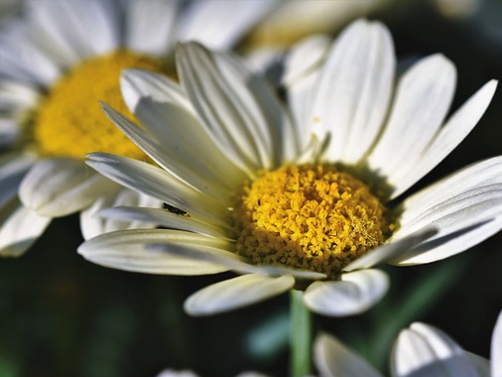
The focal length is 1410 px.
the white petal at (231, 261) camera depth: 11.3 cm
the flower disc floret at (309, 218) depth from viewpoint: 12.4 cm
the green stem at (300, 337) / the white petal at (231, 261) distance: 1.3 cm
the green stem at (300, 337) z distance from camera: 12.2 cm
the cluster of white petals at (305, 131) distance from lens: 13.9 cm
